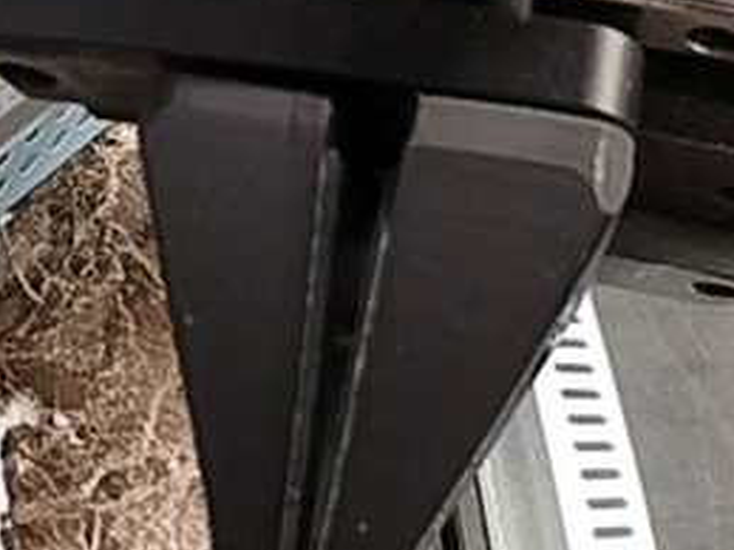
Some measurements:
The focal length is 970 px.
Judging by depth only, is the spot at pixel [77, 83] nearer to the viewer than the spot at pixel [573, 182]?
nope
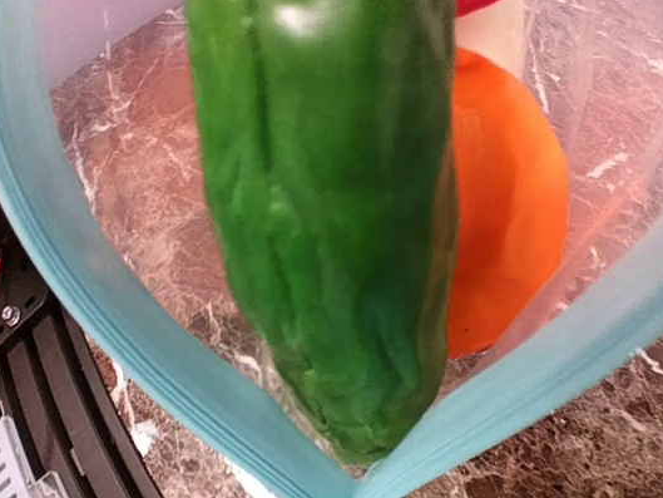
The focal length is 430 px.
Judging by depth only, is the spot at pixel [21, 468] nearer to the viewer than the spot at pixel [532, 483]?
nope
